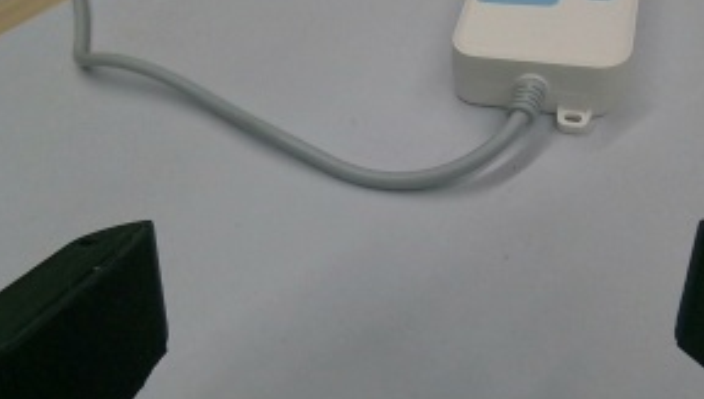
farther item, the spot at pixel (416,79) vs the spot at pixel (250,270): the spot at pixel (416,79)
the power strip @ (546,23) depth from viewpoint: 22 cm
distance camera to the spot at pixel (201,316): 21 cm
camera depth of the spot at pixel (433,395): 17 cm
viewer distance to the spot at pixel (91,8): 35 cm
